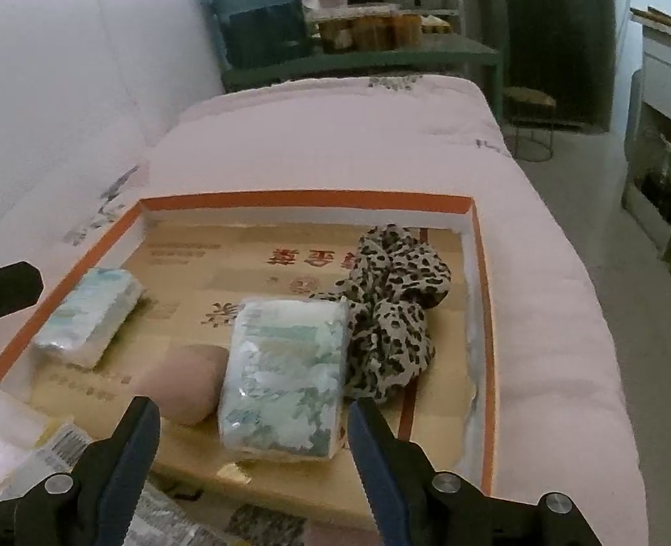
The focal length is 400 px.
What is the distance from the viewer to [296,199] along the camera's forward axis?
12.42 inches

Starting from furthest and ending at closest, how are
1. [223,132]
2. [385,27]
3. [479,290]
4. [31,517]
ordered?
[385,27] > [223,132] > [479,290] > [31,517]

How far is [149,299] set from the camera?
0.892 ft

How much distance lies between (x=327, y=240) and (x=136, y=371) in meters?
0.169

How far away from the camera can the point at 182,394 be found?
175 millimetres

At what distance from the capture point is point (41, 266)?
0.341m

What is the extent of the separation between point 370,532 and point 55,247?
42.5 centimetres

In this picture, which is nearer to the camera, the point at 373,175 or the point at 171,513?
the point at 171,513

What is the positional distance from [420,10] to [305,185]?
6.435 feet

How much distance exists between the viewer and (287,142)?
1.607 ft

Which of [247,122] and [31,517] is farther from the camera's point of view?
[247,122]

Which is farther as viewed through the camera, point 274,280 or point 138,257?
point 138,257

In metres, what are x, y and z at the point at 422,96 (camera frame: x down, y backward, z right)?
(-0.274, -0.573, 0.146)

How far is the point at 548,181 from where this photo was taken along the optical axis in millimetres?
1442

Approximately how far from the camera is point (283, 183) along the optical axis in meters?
0.401

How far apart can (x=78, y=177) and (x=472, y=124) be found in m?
0.537

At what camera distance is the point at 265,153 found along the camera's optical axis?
0.469 m

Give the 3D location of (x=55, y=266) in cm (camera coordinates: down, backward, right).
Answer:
(-1.1, -33.6, -28.5)

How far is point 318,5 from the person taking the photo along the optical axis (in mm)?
1226

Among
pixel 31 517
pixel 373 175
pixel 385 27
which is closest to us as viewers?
pixel 31 517

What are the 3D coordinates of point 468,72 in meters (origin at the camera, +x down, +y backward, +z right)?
(-1.039, -1.827, 0.738)

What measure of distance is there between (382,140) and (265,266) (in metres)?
0.260

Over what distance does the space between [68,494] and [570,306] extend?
0.285 metres
